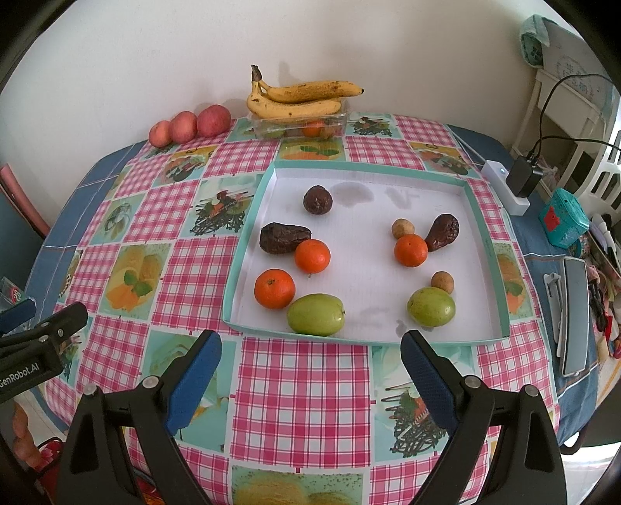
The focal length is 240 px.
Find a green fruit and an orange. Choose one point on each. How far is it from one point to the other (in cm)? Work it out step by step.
Green fruit: at (318, 314), depth ≈ 19.6 cm
Orange: at (274, 286), depth ≈ 21.2 cm
Gap across the image ≈ 4.4 cm
Depth gap = 21.2 - 19.6 = 1.6 cm
Distance = √(gap across the image² + depth gap²) = √(4.4² + 1.6²) = 4.7 cm
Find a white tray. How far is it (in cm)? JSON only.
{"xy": [373, 288], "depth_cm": 23.8}
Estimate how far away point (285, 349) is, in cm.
21.7
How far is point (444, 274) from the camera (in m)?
0.218
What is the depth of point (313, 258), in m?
0.230
